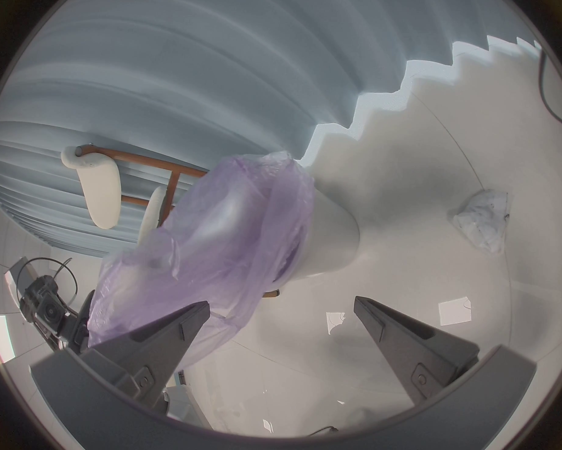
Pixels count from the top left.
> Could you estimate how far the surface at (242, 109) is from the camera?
35.7 centimeters or so.
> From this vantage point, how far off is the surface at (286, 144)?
It's roughly 48.6 centimeters from the lens.
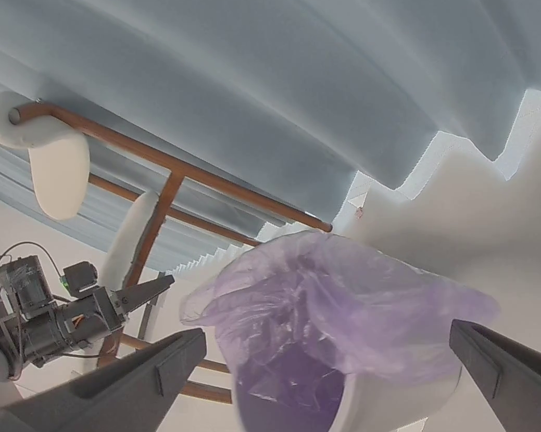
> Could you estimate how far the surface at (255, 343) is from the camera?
29.2 centimeters or so.
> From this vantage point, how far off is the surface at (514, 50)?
It's roughly 21.9 centimeters from the lens.
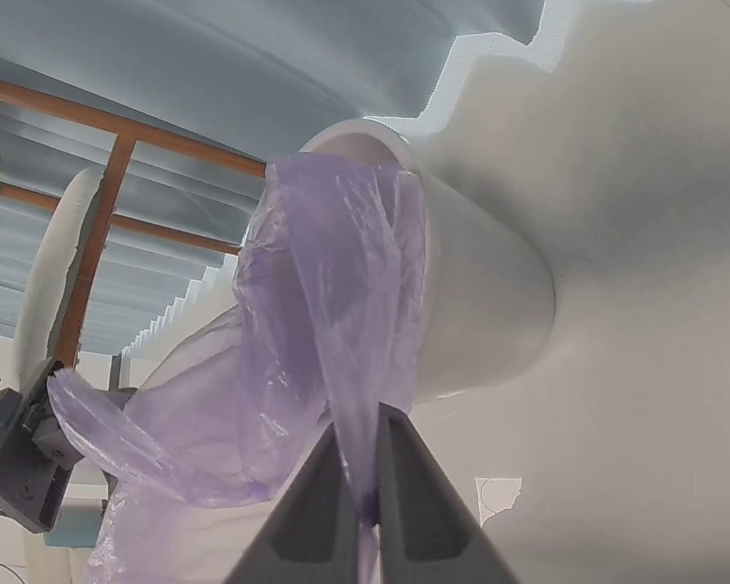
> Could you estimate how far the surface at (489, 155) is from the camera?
42.4 centimeters or so.
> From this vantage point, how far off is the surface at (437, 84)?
It's roughly 48.8 centimeters from the lens.
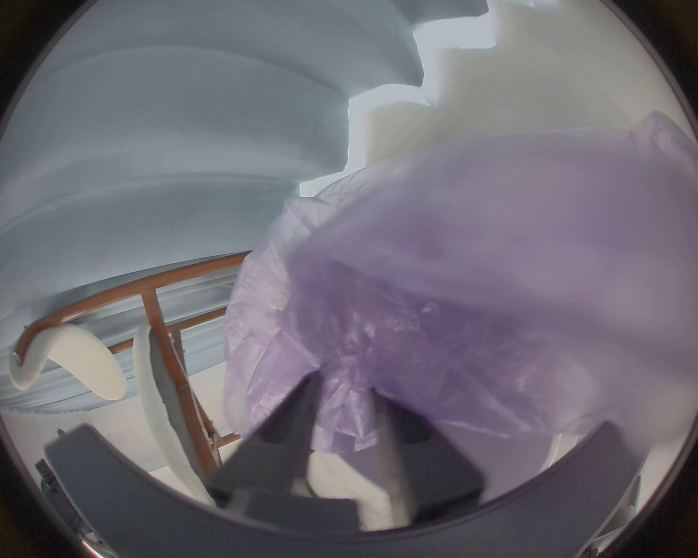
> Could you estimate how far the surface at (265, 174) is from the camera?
35.1 centimeters or so.
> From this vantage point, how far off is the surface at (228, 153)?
It's roughly 21.7 centimeters from the lens.
